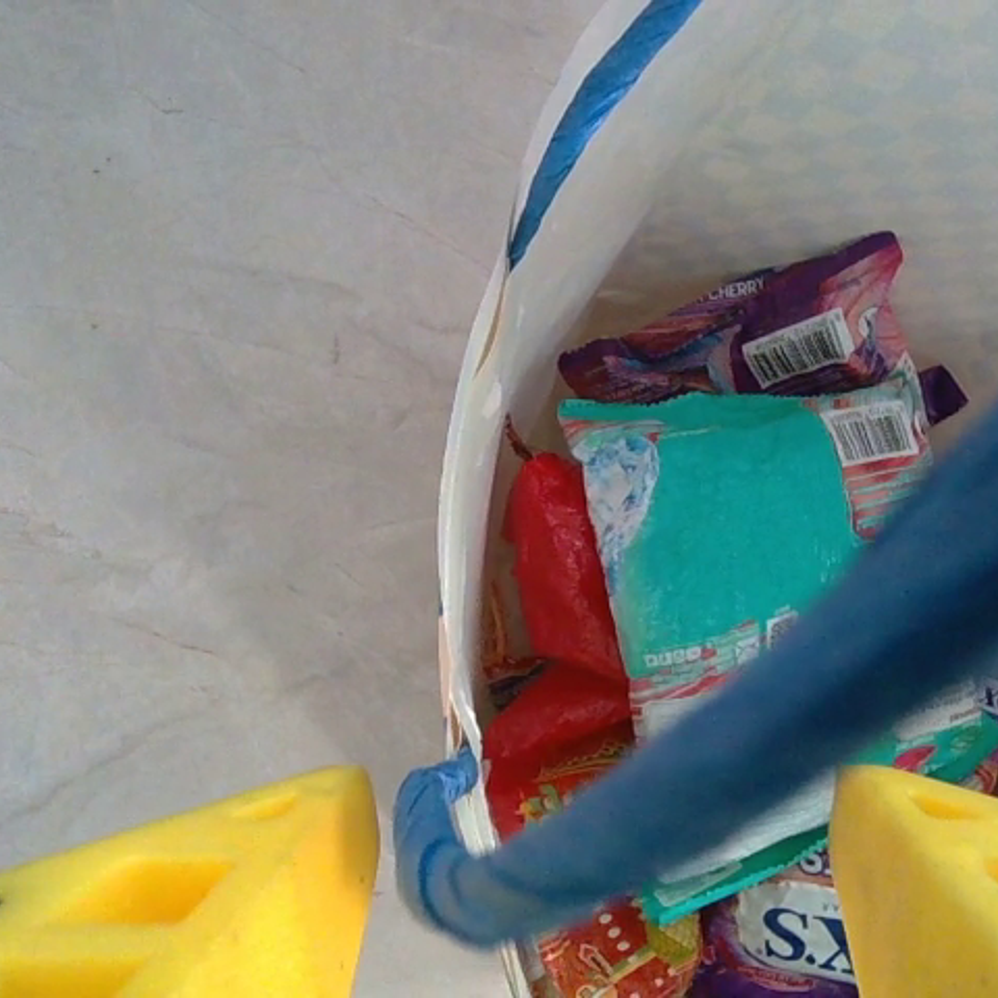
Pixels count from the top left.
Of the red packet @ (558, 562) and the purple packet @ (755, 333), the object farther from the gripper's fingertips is the purple packet.
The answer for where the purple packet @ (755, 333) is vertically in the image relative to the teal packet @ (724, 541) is up.
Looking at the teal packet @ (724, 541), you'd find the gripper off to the left in this shot.
